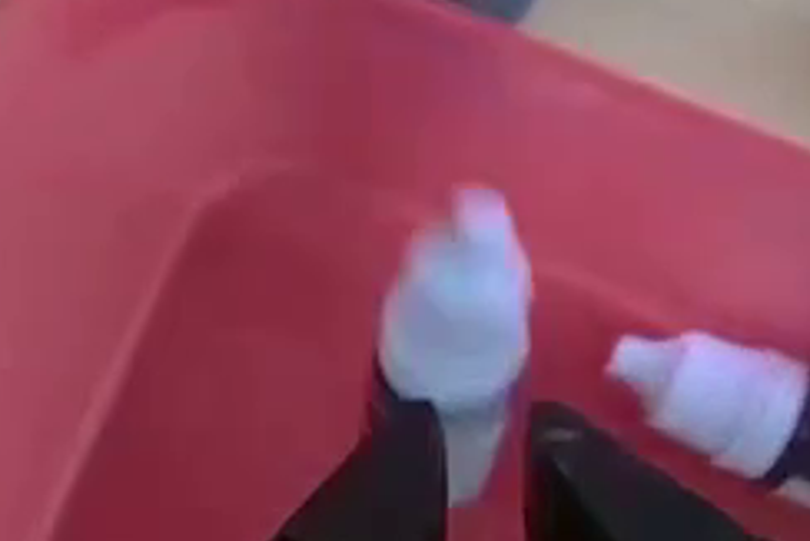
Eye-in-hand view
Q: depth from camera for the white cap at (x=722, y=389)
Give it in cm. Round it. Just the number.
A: 15
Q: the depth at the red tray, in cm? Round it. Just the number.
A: 16
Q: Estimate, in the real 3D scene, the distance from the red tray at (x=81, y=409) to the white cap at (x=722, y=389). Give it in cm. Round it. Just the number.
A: 9
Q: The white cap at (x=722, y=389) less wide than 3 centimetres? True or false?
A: true
